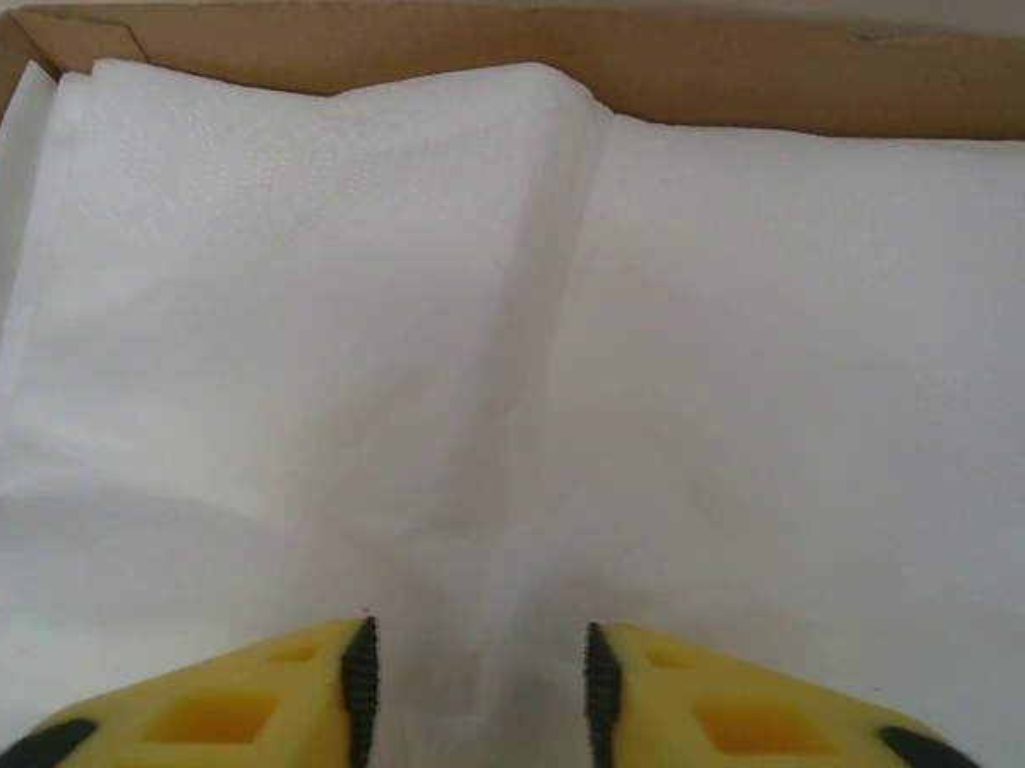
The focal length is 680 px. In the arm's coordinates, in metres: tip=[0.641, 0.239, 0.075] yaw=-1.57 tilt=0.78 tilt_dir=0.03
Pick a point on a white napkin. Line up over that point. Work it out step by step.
White napkin: pixel (494, 364)
Where the gripper would land: (483, 651)
Offset right in the picture ≈ 0.001 m
Offset up in the picture ≈ 0.043 m
Picture right, in the arm's axes = (cos(yaw), sin(yaw)) = (cos(-1.57), sin(-1.57)) = (0.001, -1.000)
Picture up, in the arm's axes = (-sin(yaw), cos(yaw)) = (1.000, 0.001)
Move = offset right × picture right + offset up × picture up = 0.001 × (0.001, -1.000) + 0.043 × (1.000, 0.001) = (0.043, -0.001) m
Target = tip + move = (0.641, 0.239) + (0.043, -0.001) = (0.684, 0.238) m
Distance to move = √(0.043² + (-0.001)²) = 0.043 m
Lined up before moving (within 0.02 m)? 0.043 ≥ 0.02, so no
